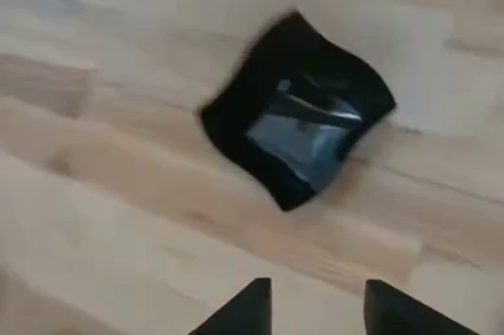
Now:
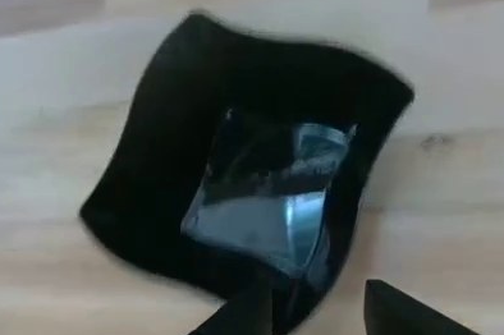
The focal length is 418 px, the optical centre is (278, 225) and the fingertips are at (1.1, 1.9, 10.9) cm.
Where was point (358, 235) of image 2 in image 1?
[343, 172]
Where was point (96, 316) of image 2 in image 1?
[188, 170]
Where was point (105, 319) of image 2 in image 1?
[193, 174]
